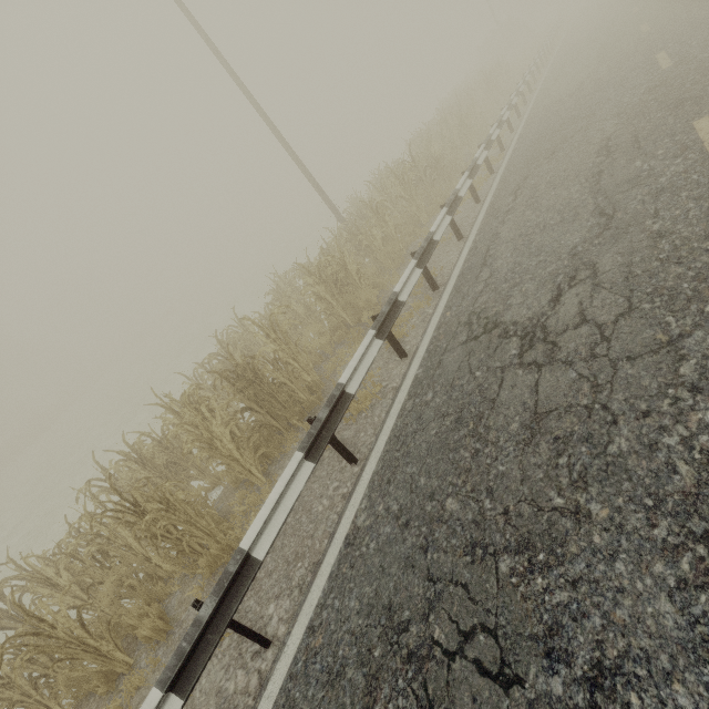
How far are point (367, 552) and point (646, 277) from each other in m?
3.94

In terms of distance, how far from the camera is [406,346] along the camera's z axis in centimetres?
608

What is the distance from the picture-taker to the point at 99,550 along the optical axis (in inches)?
204

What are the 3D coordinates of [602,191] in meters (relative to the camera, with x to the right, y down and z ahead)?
(3.86, -2.55, 5.53)

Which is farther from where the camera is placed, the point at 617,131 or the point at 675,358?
the point at 617,131

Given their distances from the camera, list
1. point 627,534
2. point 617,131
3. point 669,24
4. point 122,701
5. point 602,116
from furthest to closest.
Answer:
point 669,24 → point 602,116 → point 617,131 → point 122,701 → point 627,534

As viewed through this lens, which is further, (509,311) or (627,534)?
(509,311)

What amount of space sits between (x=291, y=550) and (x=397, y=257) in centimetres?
736

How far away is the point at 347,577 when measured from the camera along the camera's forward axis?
3254 mm

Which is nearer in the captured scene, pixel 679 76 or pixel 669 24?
pixel 679 76

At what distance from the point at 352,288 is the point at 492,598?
700 centimetres

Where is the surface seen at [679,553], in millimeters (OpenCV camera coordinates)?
(1836, 1123, 2002)

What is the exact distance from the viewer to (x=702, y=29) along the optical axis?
27.3ft

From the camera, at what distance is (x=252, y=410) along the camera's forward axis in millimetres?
5910

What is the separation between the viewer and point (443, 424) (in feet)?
12.8

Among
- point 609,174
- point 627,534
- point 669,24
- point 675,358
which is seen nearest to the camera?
point 627,534

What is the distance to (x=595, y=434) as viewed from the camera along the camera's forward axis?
9.13 feet

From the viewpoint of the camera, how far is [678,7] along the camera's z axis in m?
11.2

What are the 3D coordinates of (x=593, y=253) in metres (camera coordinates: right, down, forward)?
(3.04, -1.29, 4.51)

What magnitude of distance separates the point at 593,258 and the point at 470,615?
4.20 meters
